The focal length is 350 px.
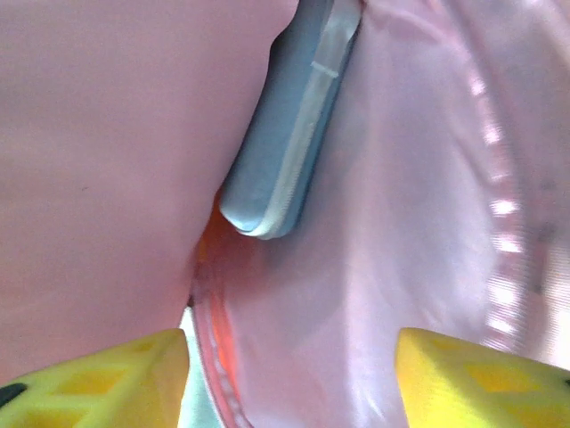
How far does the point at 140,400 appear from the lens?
0.216ft

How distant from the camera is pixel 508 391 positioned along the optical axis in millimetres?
61

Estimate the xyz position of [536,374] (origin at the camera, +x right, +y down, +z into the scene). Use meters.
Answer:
(0.047, 0.030, 0.065)

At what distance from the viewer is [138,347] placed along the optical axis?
8.0 cm

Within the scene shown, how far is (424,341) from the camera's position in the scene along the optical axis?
0.080 metres

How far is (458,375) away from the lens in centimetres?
6.5

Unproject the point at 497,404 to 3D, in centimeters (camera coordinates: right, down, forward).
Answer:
(3.5, 3.1, 5.7)

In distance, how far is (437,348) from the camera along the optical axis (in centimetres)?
7.7

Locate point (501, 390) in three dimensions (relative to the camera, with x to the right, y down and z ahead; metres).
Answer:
(0.043, 0.035, 0.070)

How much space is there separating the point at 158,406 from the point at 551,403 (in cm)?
7.4

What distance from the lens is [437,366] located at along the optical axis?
0.069 m

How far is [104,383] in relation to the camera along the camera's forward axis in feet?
0.234

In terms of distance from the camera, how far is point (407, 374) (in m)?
0.086
